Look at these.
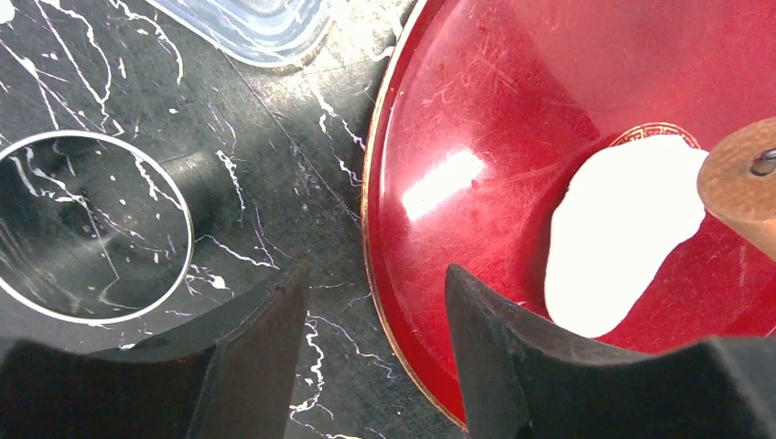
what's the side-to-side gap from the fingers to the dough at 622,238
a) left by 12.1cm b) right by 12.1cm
b

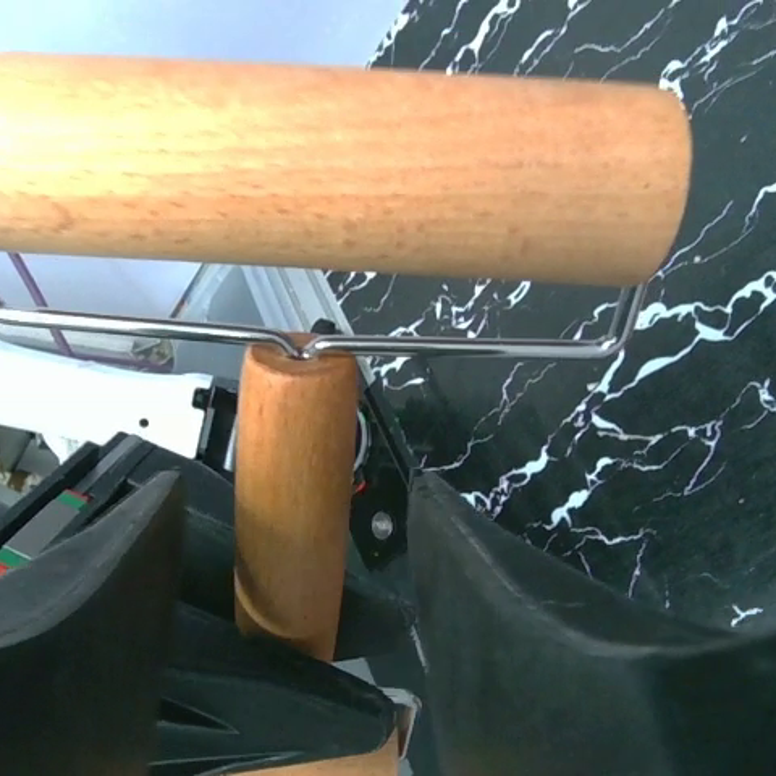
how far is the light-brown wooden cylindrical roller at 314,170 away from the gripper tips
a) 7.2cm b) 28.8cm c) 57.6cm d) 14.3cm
a

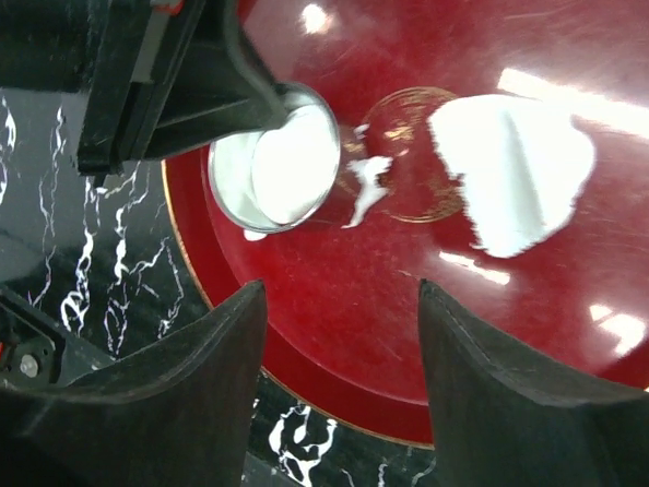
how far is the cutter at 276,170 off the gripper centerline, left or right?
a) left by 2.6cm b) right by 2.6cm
a

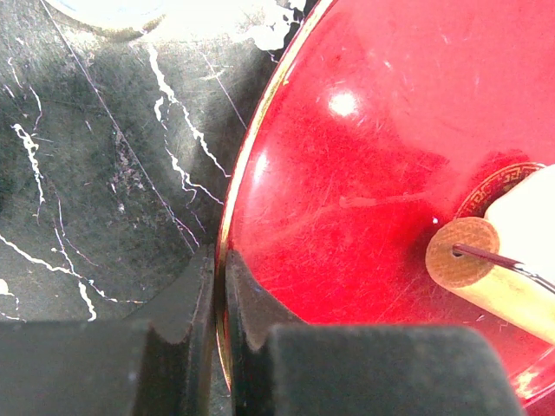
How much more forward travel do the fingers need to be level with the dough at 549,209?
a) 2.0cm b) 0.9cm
a

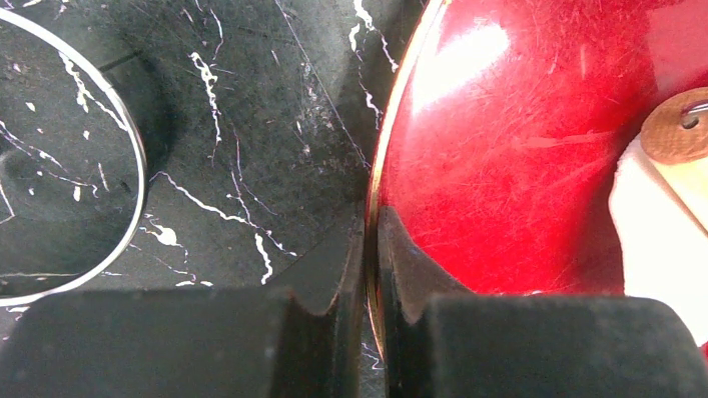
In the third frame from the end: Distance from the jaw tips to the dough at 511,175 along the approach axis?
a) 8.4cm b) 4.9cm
a

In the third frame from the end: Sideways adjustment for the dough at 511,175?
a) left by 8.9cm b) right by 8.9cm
b

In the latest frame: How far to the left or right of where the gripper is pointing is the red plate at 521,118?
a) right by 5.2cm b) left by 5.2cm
a

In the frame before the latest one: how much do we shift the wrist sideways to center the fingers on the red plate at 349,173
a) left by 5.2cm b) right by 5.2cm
b

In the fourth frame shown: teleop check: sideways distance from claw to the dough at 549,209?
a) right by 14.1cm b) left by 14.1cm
a

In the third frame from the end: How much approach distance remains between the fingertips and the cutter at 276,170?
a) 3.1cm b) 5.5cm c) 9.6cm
c

